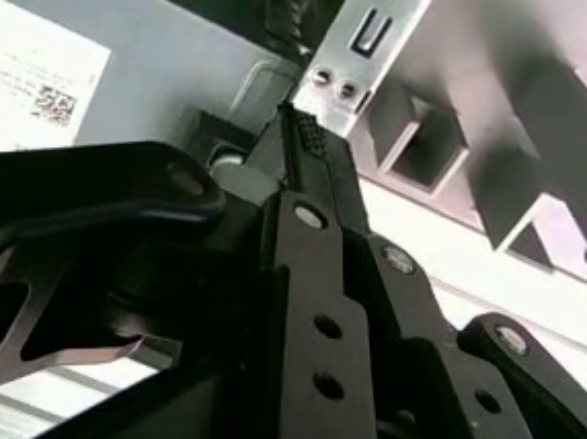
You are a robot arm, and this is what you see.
Say the depth of pixel 310,138. approximately 155 millimetres
Is it pixel 169,109 or pixel 390,341 that's farther from the camera? pixel 169,109
How far does pixel 356,52 lie from the point of view of this shot? approximately 193 millimetres
What is the distance between the camera and pixel 329,83? approximately 198 millimetres
What's the depth of pixel 528,241 in this frame? approximately 399 millimetres
Can you tell how far pixel 438,15 is from the camera? approximately 360 millimetres
what is distance between pixel 356,52 and pixel 528,241 approximately 233 millimetres
